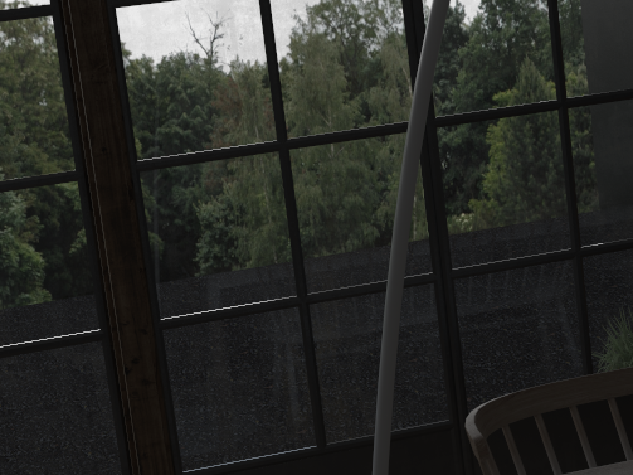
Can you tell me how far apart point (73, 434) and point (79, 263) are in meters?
0.46

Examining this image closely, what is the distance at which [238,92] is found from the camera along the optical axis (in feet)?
9.73

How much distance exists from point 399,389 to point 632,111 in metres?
1.04

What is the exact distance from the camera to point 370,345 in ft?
10.3

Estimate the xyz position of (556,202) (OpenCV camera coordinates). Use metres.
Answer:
(0.69, -0.10, 3.21)

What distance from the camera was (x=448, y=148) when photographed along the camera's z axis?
312cm

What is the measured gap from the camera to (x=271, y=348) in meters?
3.08

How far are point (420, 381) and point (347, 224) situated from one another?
502 millimetres

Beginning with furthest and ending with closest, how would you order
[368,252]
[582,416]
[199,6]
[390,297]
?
1. [582,416]
2. [368,252]
3. [199,6]
4. [390,297]

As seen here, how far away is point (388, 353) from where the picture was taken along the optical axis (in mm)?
1371

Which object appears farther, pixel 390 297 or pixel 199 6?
pixel 199 6

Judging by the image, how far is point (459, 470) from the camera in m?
3.25

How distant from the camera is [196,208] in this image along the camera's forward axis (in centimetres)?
298

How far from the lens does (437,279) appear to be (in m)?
3.16

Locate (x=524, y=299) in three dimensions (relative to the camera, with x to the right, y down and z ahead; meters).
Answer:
(0.60, 0.18, 3.23)

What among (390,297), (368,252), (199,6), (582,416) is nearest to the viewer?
(390,297)

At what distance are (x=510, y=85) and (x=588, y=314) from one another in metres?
0.71

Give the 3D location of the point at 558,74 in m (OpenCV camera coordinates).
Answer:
(0.68, -0.46, 3.16)

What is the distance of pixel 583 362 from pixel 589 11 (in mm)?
1010

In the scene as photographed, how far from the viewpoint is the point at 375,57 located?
304 centimetres

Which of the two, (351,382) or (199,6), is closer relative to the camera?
(199,6)

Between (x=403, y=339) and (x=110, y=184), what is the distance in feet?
3.13
